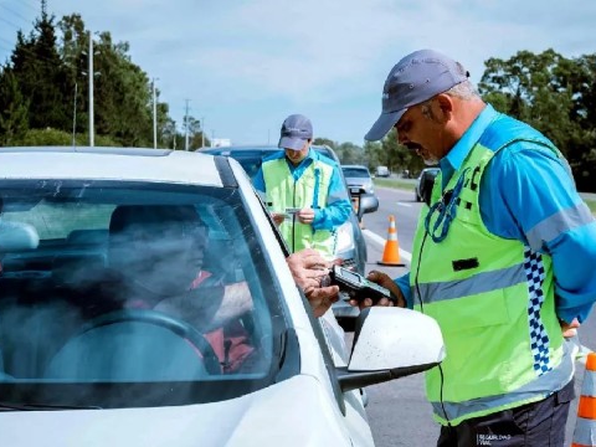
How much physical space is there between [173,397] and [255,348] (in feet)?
1.00

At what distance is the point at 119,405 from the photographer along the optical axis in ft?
6.72

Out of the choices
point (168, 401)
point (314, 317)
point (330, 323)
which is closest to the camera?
point (168, 401)

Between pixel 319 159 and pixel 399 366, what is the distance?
460cm

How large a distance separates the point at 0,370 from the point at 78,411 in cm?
36

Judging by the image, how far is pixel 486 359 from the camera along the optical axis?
2.70 m

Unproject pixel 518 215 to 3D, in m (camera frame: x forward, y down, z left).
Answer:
(2.55, -0.02, -0.59)

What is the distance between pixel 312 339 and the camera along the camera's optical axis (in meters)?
2.35

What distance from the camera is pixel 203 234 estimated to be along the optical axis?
2685mm

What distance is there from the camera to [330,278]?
3.06m

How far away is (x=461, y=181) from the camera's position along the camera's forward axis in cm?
274

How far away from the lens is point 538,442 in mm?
2704

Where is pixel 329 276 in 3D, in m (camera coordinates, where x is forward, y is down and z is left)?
(3.08, 0.17, -0.10)

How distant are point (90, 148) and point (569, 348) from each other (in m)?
1.71

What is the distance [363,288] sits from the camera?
120 inches

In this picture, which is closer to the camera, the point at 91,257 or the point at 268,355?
the point at 268,355

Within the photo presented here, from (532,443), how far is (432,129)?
3.13ft

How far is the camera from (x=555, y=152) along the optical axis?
2.61m

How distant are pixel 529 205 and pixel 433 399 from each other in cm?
74

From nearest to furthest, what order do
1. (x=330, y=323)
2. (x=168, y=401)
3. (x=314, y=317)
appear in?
1. (x=168, y=401)
2. (x=314, y=317)
3. (x=330, y=323)

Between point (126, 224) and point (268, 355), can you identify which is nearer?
point (268, 355)

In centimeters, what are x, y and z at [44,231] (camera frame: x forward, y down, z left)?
(301, 3, 81)

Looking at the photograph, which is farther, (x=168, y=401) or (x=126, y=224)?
(x=126, y=224)
